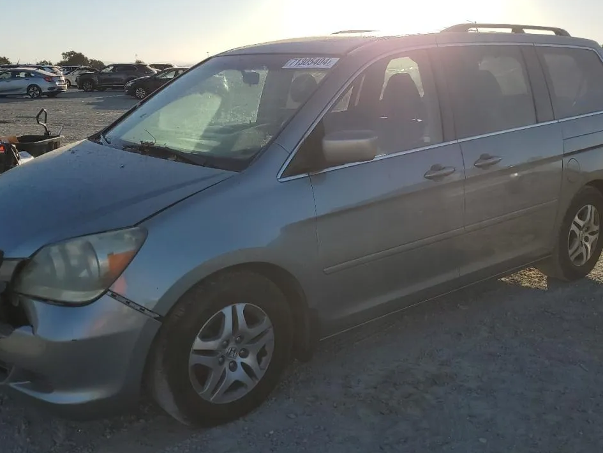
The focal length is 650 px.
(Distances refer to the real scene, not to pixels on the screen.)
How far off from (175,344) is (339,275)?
0.96 metres

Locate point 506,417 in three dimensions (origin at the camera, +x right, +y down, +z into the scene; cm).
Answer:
(101, 94, 320)

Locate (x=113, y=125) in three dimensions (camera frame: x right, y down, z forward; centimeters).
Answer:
(-122, -65, 419)

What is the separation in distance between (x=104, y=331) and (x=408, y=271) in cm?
178

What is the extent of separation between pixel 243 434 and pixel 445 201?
1731mm

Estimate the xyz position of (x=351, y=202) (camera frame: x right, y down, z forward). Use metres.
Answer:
(0.26, -0.12, 3.33)

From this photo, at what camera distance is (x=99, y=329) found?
2.59 metres

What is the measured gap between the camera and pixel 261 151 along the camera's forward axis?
3195mm

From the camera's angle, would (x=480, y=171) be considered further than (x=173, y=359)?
Yes

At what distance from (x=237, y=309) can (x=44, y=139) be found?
3.69 metres

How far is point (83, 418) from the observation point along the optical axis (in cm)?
273

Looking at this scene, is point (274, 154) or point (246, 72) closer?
point (274, 154)

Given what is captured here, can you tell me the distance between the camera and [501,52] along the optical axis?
4337 millimetres

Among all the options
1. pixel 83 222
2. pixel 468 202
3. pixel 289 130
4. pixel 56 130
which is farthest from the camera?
pixel 56 130

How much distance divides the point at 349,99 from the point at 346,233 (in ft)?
3.27

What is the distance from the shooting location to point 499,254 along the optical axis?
425 cm

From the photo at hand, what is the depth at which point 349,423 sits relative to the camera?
10.3ft

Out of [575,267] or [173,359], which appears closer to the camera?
[173,359]

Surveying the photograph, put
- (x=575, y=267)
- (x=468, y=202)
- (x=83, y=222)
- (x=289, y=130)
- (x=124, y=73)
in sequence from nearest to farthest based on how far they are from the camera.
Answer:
(x=83, y=222), (x=289, y=130), (x=468, y=202), (x=575, y=267), (x=124, y=73)

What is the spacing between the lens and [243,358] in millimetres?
3080

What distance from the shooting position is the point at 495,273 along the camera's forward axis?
14.1ft

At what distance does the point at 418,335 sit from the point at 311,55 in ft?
6.04

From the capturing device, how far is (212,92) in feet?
13.4
